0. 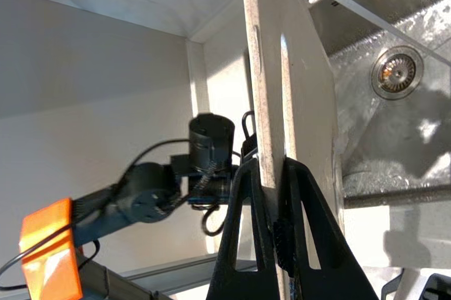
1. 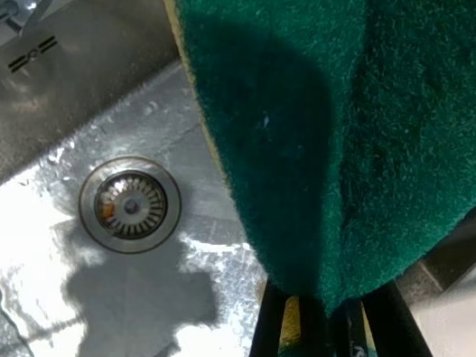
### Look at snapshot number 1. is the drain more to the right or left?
Left

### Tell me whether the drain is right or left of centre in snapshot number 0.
Right

